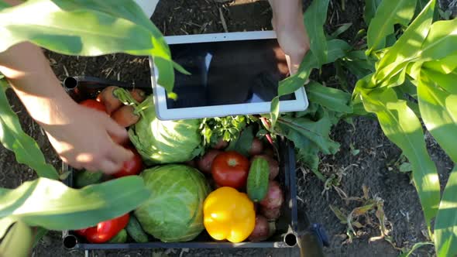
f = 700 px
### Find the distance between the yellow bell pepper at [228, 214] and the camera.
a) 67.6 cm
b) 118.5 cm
b) 118.5 cm

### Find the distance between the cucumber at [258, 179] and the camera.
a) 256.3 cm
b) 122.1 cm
b) 122.1 cm

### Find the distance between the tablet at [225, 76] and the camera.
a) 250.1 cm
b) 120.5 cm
b) 120.5 cm

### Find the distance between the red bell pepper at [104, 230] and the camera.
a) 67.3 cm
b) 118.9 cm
b) 118.9 cm

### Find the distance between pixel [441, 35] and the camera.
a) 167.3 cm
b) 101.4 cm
b) 101.4 cm

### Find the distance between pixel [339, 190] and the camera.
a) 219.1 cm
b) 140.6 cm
b) 140.6 cm

